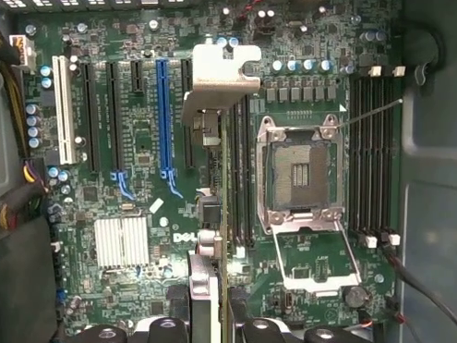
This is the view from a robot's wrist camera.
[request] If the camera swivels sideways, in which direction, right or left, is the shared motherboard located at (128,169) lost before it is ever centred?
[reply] Right
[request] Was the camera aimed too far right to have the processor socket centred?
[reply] No
